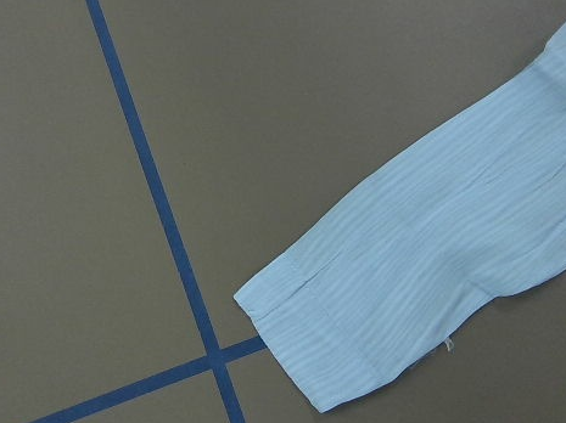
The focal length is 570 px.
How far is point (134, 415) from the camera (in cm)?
39.2
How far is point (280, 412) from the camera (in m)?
0.385
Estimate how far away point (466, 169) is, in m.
0.407
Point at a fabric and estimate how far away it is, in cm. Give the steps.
Location: (513, 192)
Opposite edges: (429, 134), (546, 279)
Size in the image = sqrt((546 - 429)^2 + (279 - 134)^2) = 186 px
True size ≈ 12.8 cm
Depth = focal length * true size / size in the image = 570 * 12.8 / 186 = 39.2 cm
